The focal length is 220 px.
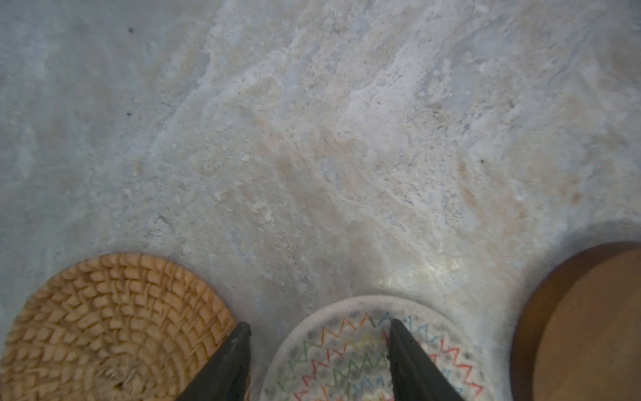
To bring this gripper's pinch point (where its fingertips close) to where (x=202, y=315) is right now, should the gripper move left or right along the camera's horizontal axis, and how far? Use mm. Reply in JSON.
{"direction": "left", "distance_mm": 48}

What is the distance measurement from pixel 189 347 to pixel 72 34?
0.461 ft

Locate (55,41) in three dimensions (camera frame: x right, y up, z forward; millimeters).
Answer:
(-116, 69, 101)

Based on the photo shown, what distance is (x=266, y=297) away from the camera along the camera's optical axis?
0.102 meters

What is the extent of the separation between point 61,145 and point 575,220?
236 mm

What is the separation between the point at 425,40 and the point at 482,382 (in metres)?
0.142

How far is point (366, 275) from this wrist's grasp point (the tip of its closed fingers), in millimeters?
33

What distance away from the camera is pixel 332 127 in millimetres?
102

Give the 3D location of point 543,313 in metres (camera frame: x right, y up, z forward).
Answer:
(0.097, -0.042, 0.095)

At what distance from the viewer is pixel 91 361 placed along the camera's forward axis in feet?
0.321

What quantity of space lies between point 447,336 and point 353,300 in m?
0.041

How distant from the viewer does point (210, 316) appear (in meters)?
0.097

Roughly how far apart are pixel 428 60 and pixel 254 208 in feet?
0.333

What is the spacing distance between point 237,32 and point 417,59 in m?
0.082

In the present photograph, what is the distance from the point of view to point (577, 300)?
0.301ft

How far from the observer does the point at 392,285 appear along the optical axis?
10.2 cm

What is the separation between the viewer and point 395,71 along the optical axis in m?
0.102

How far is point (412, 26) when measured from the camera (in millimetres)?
102

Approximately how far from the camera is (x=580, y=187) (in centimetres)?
10.3

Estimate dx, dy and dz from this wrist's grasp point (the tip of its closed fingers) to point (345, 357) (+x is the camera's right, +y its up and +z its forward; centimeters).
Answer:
(1.3, -0.9, 0.1)

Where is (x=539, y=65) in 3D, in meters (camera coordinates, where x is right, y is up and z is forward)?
(0.103, 0.060, 0.103)

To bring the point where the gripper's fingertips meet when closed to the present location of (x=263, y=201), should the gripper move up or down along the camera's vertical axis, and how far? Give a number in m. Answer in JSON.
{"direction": "up", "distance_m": 0.053}
